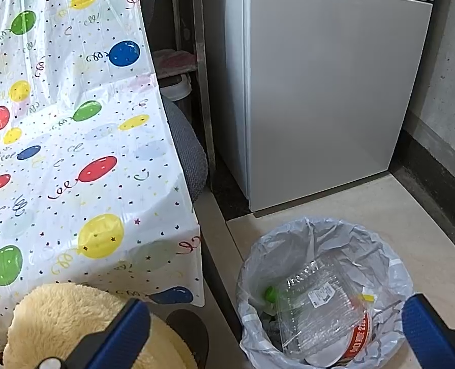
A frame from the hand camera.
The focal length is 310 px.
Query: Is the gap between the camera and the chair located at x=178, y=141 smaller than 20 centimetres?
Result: no
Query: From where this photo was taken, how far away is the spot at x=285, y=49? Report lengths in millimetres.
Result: 573 millimetres
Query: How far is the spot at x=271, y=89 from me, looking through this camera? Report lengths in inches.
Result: 24.6 inches
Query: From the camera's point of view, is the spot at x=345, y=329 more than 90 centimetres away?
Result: no
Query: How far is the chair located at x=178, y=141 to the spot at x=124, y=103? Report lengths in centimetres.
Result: 18.6 centimetres
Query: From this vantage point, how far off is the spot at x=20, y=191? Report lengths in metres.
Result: 0.342 metres
